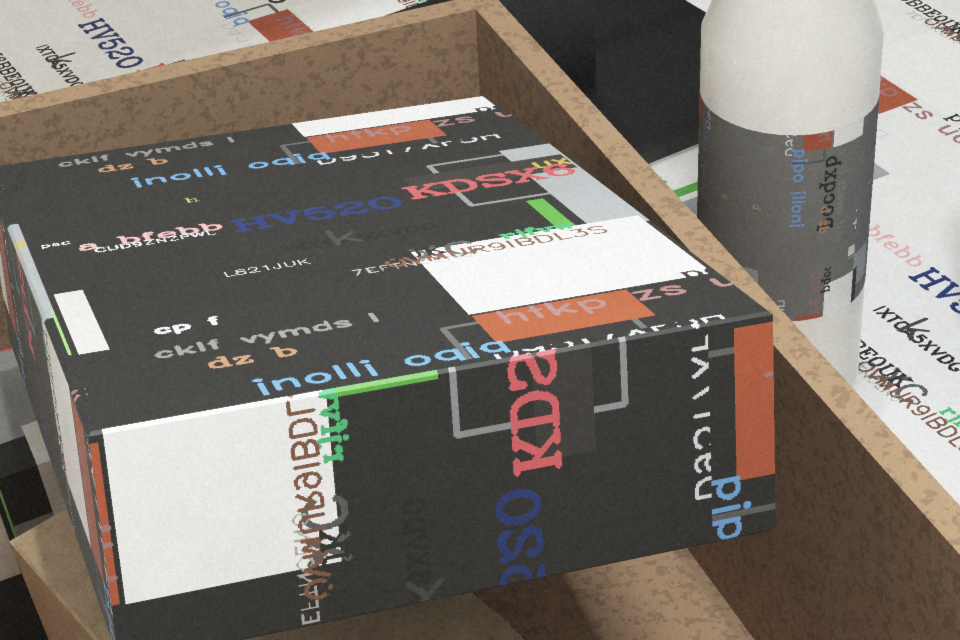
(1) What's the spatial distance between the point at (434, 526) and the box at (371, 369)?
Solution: I get 40 mm.
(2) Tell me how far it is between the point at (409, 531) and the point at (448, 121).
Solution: About 207 mm, straight-line.
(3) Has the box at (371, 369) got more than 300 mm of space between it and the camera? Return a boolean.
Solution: true
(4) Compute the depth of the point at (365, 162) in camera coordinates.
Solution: Its depth is about 639 mm.
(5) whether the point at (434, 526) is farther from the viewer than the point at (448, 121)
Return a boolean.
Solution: false
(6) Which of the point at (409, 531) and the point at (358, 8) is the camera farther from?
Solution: The point at (358, 8).
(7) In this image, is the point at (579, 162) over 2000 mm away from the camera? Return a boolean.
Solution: false
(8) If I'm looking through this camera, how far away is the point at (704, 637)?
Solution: It's roughly 686 mm from the lens.
